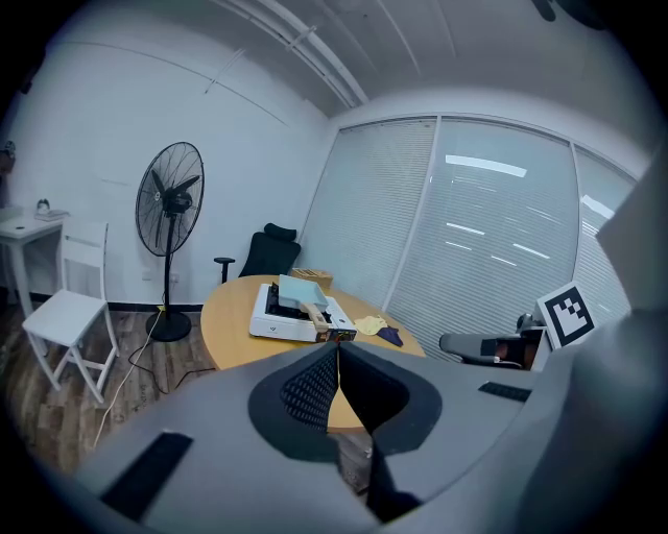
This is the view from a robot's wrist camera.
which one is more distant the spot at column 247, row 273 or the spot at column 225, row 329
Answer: The spot at column 247, row 273 is more distant.
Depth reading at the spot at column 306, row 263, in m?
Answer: 1.50 meters.
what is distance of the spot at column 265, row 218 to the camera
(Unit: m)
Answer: Estimated at 1.50 meters.
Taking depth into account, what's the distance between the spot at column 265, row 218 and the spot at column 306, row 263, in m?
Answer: Just about 0.63 meters.
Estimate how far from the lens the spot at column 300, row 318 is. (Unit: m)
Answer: About 0.44 meters from the camera.
